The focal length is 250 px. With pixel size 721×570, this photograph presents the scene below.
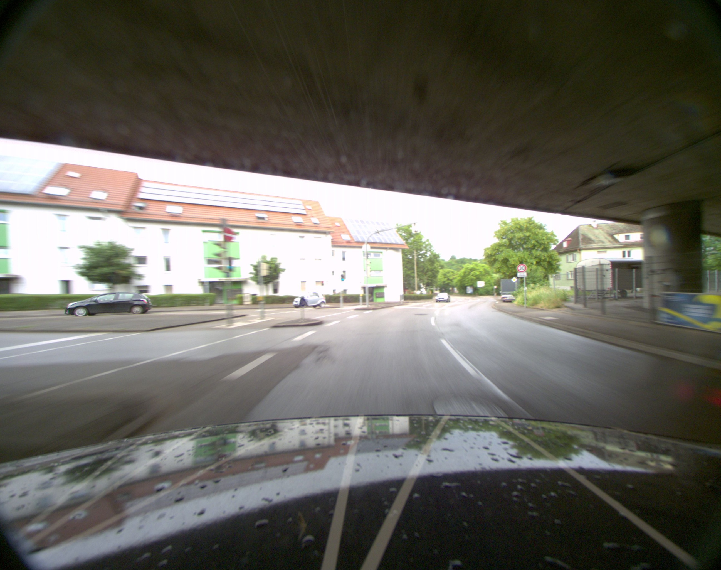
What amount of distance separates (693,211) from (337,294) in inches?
1219

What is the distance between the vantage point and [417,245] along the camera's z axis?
52.8 m

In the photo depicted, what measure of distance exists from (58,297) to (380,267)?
3254 cm

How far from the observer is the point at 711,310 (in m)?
6.16

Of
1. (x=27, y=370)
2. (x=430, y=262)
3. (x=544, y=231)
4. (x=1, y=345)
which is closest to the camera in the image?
(x=27, y=370)

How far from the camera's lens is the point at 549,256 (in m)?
38.0

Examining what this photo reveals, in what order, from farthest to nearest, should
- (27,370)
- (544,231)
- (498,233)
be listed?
(498,233) → (544,231) → (27,370)

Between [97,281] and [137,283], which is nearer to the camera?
[97,281]

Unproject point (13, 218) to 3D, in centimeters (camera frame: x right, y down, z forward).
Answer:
(-2743, -544, 1994)

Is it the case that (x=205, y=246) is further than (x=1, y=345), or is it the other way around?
(x=205, y=246)

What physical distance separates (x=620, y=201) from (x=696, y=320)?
15.2 feet

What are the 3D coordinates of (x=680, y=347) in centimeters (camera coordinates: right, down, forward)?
(746, 140, 593)

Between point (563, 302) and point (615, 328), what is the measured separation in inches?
384

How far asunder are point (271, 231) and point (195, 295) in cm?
1048

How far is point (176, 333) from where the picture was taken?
29.9 feet

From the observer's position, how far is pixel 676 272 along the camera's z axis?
10.1 metres

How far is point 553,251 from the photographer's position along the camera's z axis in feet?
128

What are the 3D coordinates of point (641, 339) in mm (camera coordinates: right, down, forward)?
(7541, 1399, 6828)

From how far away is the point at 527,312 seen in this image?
15.1 m

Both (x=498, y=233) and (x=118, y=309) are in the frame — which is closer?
(x=118, y=309)

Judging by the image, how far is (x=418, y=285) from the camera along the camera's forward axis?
51.5m

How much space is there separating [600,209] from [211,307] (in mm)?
26632

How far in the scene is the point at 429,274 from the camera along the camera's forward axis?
52.6 meters
